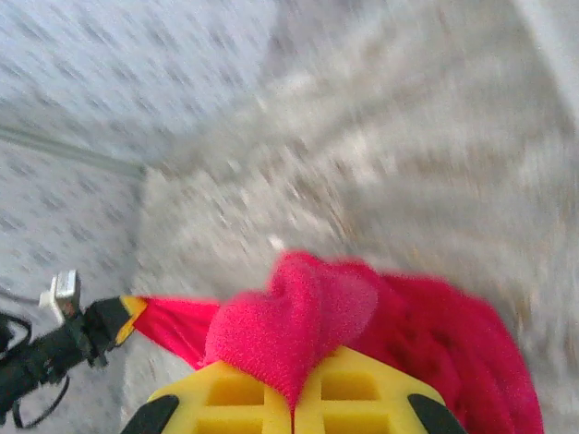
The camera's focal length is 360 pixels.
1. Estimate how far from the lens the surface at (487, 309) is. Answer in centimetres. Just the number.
29.8
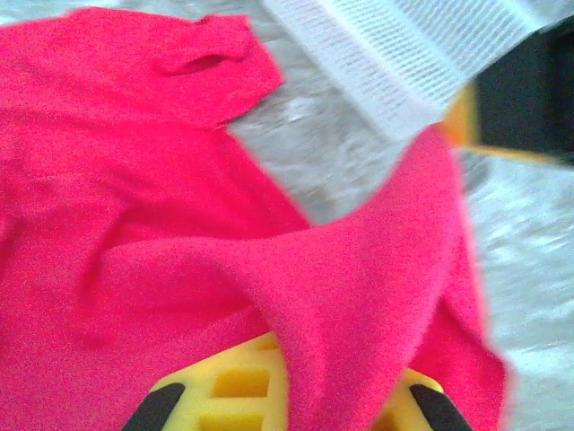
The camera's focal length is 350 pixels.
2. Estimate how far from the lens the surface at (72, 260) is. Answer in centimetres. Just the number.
28.1
